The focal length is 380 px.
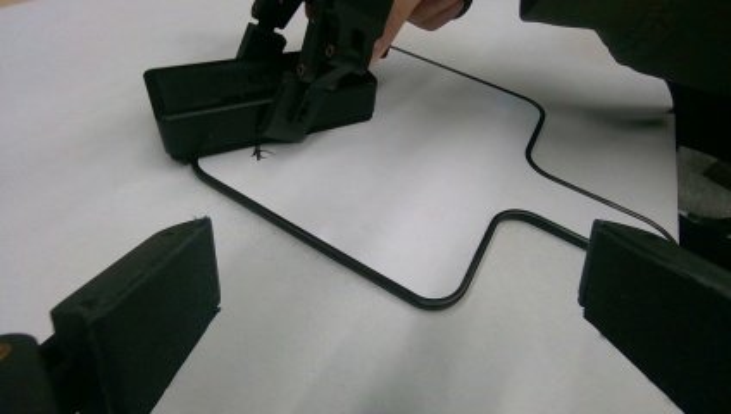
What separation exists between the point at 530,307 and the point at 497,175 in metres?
0.085

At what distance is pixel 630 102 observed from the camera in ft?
1.006

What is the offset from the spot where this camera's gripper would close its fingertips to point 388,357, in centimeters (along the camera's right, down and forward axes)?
(0.0, 5.2, 3.5)

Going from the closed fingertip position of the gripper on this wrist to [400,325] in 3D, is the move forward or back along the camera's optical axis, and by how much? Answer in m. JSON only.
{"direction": "forward", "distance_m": 0.044}

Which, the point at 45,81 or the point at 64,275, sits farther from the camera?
the point at 45,81

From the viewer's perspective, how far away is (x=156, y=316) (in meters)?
0.064

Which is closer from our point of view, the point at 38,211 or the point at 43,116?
the point at 38,211

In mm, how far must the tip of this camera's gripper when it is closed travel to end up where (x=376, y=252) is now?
65

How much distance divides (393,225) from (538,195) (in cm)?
9.1

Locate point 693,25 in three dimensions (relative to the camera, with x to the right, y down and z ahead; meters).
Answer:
(0.187, -0.104, 0.213)

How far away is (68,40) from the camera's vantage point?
27.6 cm

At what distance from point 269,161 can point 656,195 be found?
23.6 centimetres

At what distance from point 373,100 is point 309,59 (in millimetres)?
68

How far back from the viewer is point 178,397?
13.1 centimetres

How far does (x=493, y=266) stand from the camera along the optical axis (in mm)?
182

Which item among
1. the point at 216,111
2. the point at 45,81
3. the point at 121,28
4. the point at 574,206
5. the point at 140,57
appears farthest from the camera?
the point at 121,28

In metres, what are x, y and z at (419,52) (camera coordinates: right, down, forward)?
(0.047, -0.134, 0.324)

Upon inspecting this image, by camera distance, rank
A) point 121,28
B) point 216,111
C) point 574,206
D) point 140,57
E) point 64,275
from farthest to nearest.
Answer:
point 121,28, point 140,57, point 574,206, point 216,111, point 64,275

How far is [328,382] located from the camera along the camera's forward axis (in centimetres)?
14.0

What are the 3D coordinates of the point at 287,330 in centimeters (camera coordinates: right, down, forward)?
(-3.2, 5.0, 15.1)

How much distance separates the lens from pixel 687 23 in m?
0.212

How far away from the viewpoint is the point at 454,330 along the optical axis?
0.159 metres

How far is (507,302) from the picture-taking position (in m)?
0.170

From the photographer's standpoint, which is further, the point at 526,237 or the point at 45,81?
the point at 45,81

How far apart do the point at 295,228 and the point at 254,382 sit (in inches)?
2.74

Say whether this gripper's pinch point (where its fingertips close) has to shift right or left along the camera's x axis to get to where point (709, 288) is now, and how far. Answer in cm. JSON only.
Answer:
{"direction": "right", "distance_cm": 4.7}

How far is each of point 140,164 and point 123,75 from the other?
0.097 meters
